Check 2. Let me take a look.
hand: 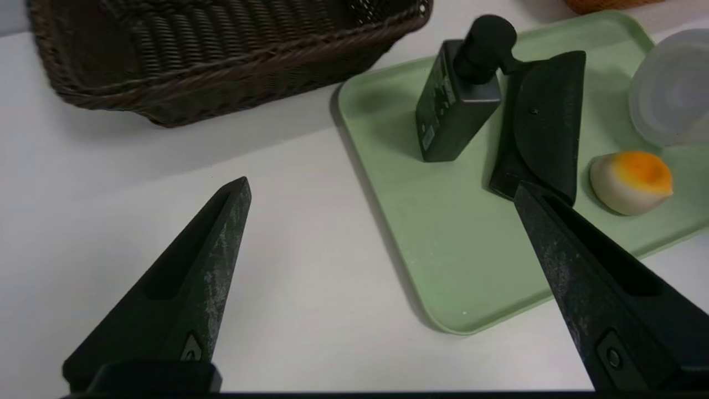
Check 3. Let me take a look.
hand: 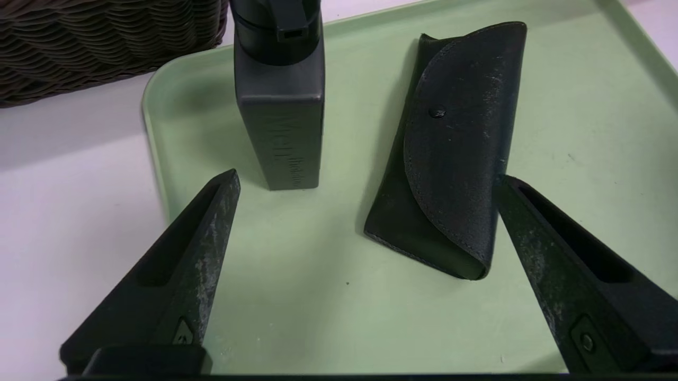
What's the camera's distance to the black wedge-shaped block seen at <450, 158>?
7.6 inches
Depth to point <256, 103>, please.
5.0 inches
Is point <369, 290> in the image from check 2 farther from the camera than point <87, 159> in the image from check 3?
yes
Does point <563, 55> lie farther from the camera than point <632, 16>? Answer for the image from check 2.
no
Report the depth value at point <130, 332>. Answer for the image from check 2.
2.6 inches
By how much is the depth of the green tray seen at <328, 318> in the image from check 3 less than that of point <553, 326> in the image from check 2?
4.4 inches
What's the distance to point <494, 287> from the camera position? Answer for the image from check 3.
8.2 inches
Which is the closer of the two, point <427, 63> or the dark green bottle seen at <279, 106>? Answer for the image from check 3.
the dark green bottle seen at <279, 106>
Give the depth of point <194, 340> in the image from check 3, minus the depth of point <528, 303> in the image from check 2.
-9.0 inches
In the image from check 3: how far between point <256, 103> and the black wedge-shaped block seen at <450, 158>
4.6 inches
